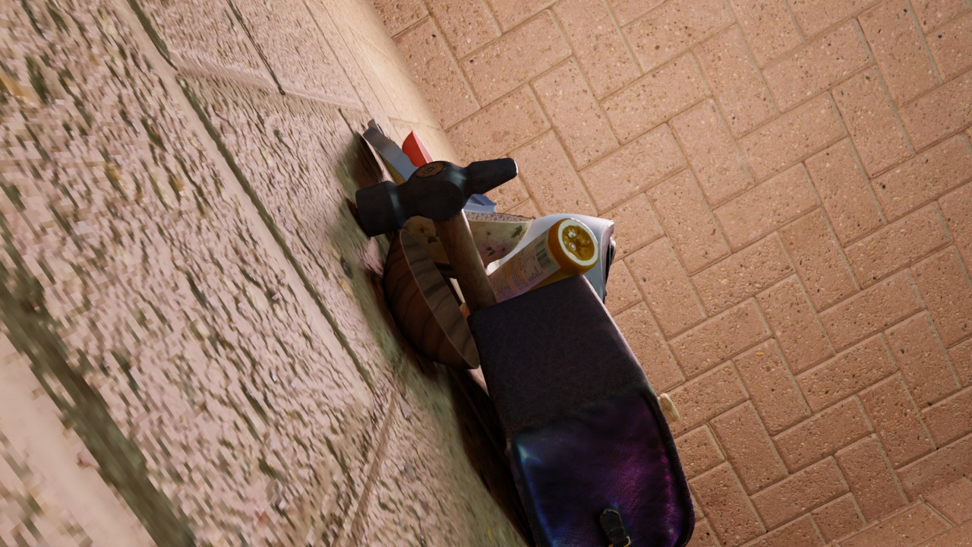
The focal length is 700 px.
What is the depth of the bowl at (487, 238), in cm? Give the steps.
Endpoints: (410, 233), (533, 219)
True size ≈ 12.1 cm
Apparent size = sqrt((533 - 410)^2 + (233 - 219)^2) = 124 px
Distance = focal length * true size / apparent size = 700 * 12.1 / 124 = 68.3 cm
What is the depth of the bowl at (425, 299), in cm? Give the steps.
Endpoints: (395, 234), (476, 368)
True size ≈ 11.9 cm
Apparent size = sqrt((476 - 395)^2 + (368 - 234)^2) = 157 px
Distance = focal length * true size / apparent size = 700 * 11.9 / 157 = 53.1 cm
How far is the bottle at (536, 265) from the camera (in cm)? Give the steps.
Endpoints: (496, 299), (592, 232)
True size ≈ 11.8 cm
Apparent size = sqrt((592 - 496)^2 + (299 - 232)^2) = 117 px
Distance = focal length * true size / apparent size = 700 * 11.8 / 117 = 70.6 cm
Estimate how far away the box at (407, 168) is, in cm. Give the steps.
Endpoints: (367, 124), (493, 211)
True size ≈ 15.9 cm
Apparent size = sqrt((493 - 367)^2 + (211 - 124)^2) = 153 px
Distance = focal length * true size / apparent size = 700 * 15.9 / 153 = 72.7 cm
